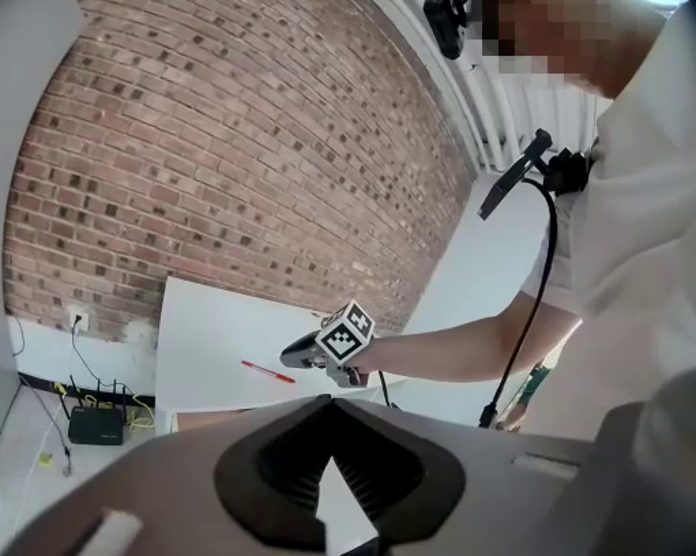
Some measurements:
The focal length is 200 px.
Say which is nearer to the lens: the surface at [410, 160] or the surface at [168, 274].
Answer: the surface at [168, 274]
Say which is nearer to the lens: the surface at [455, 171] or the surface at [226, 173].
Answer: the surface at [226, 173]
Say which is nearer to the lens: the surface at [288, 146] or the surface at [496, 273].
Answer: the surface at [288, 146]
